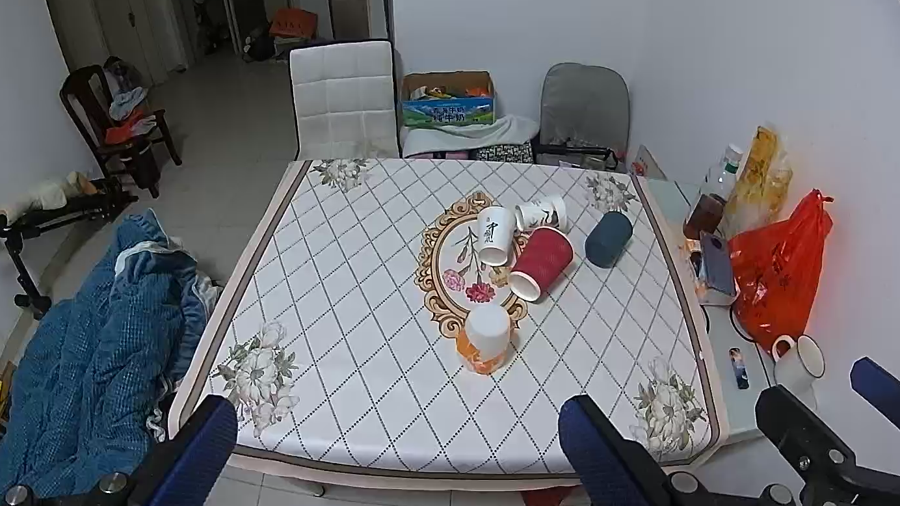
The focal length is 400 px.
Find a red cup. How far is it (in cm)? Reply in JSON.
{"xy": [546, 254], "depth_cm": 64.4}
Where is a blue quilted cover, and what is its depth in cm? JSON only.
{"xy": [94, 369], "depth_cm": 89.4}
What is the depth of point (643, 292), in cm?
66.8
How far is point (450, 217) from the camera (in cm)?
81.9
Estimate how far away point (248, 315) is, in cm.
67.5
